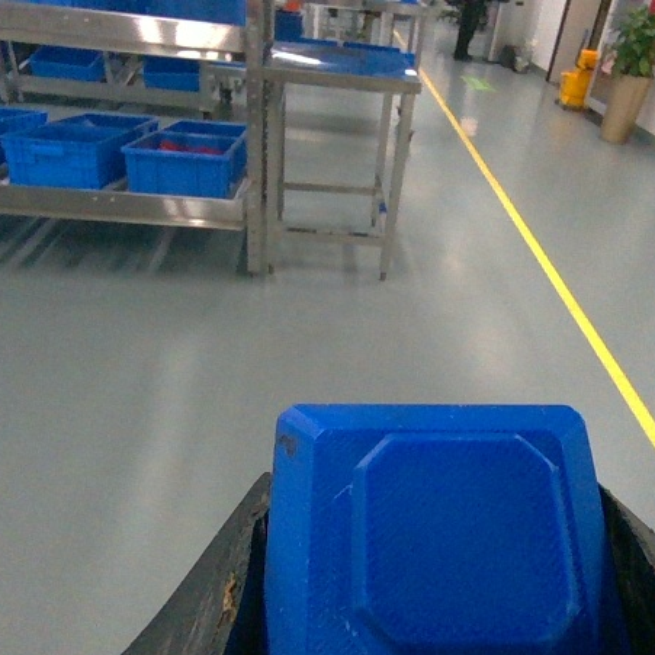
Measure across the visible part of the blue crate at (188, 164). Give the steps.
Actual span ≈ 34.4 cm
Endpoints: (127, 161), (233, 167)
Span in pixels = √((233 − 127)² + (167 − 161)²) = 106 px
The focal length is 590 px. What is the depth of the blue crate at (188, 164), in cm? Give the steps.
Depth = focal length × actual span / span in pixels = 590 × 34.4 / 106 = 191.5 cm
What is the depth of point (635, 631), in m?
0.073
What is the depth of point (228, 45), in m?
1.736
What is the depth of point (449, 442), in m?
0.076
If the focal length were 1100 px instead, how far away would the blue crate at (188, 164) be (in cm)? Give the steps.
Depth = focal length × actual span / span in pixels = 1100 × 34.4 / 106 = 357.0 cm
